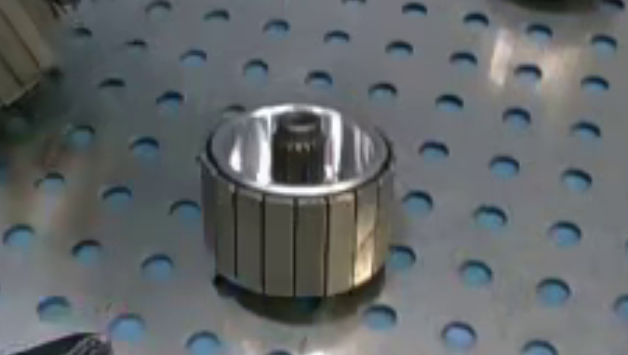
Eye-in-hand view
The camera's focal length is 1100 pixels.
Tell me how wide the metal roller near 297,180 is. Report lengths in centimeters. 3.5
